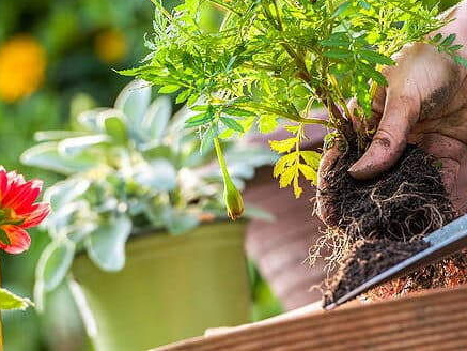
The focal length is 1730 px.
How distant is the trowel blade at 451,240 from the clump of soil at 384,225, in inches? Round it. About 7 inches, straight-line.
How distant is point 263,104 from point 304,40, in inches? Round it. About 2 inches, straight-line.
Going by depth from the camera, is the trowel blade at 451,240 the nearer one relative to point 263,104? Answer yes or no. yes
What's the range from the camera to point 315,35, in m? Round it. Maybe 1.14 metres.
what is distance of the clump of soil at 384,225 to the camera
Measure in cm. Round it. Depth: 116 centimetres.
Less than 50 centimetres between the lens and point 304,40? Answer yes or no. no
